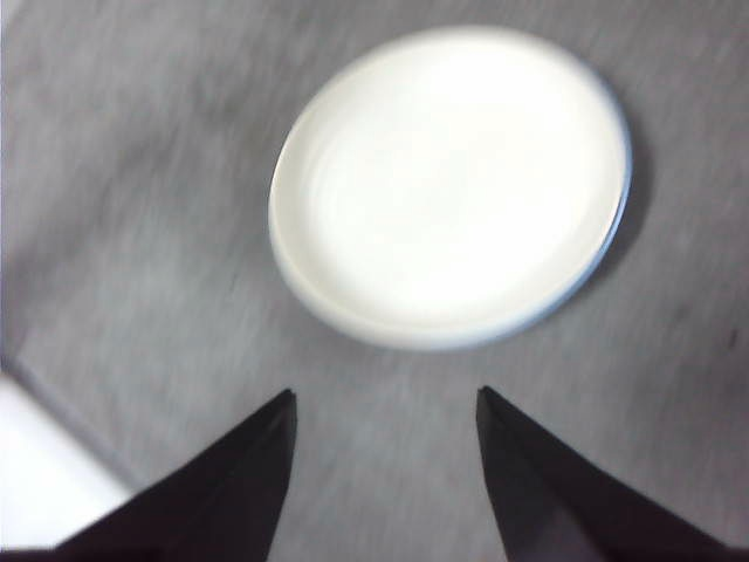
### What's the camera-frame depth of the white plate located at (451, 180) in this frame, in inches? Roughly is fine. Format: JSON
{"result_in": 13}

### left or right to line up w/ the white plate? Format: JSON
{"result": "right"}

